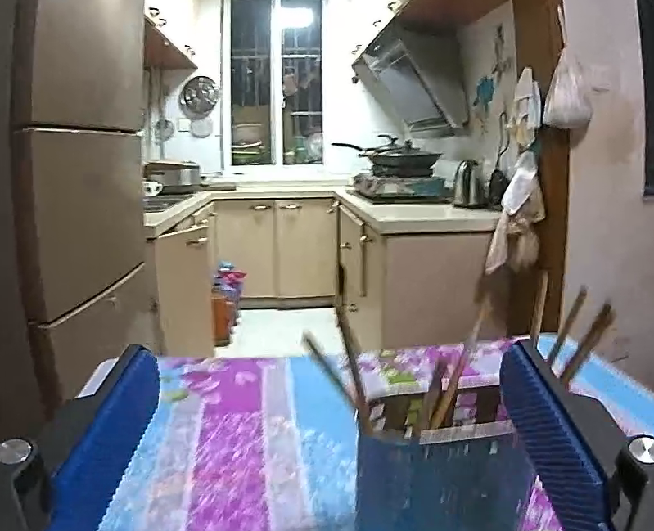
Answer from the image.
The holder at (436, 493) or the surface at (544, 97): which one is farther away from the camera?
The surface at (544, 97) is the more distant one.
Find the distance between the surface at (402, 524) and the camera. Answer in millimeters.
Maybe 341 millimeters.
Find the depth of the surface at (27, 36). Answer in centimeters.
68.8 centimeters or so.
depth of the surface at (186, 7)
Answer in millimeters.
2765 millimeters or so.
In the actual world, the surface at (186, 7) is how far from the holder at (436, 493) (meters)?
I'd say 3.151 meters.
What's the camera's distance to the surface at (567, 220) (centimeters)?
Around 153.6 centimeters.
